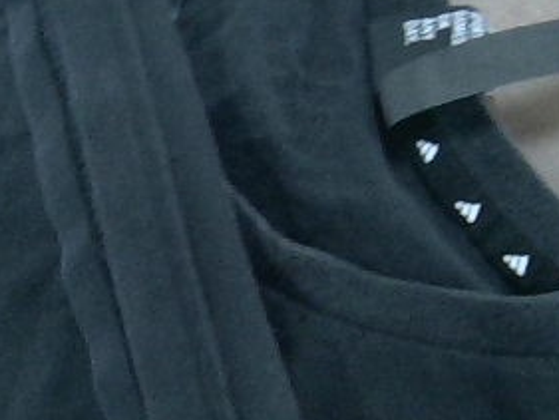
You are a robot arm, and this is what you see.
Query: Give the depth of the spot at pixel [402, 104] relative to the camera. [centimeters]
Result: Around 25.2 centimeters.
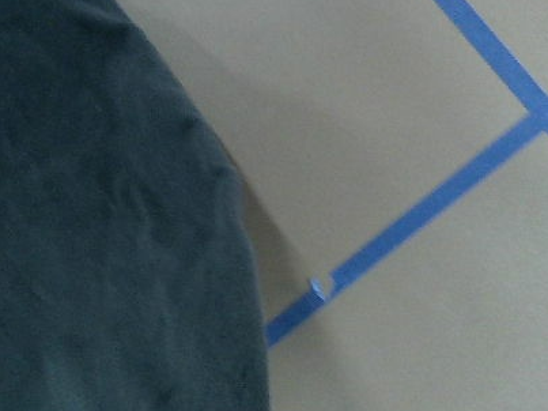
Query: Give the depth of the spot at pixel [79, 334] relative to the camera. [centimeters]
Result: Around 28.4 centimeters.
